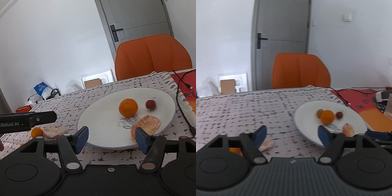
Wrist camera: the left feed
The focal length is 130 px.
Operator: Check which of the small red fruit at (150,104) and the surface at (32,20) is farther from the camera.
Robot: the surface at (32,20)
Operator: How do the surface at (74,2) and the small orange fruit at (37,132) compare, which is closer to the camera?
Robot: the small orange fruit at (37,132)
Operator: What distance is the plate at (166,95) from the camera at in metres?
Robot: approx. 0.25 m
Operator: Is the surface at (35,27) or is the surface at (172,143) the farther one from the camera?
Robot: the surface at (35,27)
